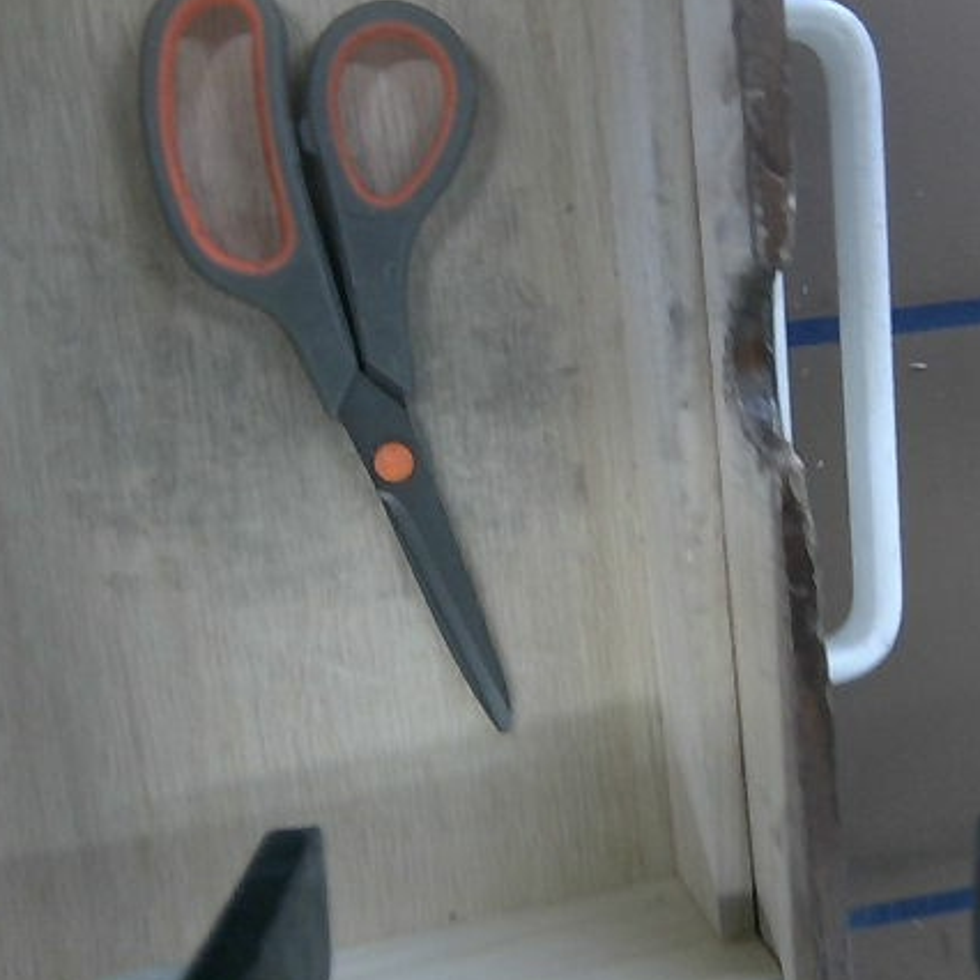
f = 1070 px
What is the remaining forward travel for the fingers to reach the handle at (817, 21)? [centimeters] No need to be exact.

Approx. 9 cm.

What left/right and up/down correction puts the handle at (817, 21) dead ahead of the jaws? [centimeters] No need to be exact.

Right 4 cm / up 15 cm.

